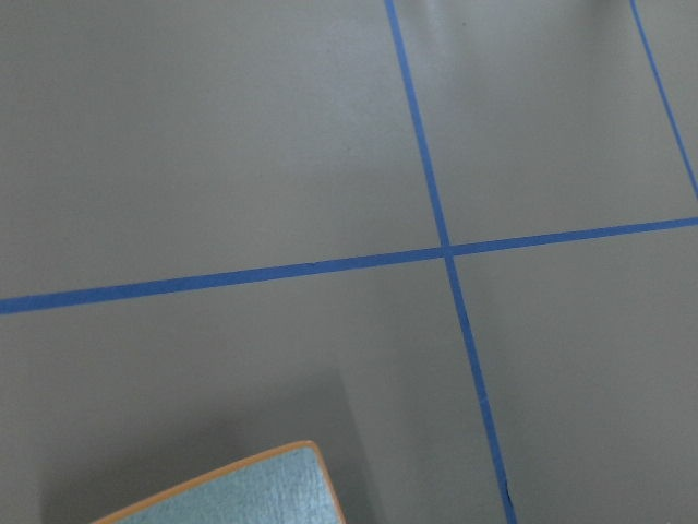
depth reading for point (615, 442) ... 50.0 centimetres
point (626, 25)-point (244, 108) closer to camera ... Point (244, 108)
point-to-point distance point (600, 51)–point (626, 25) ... 8.3 centimetres
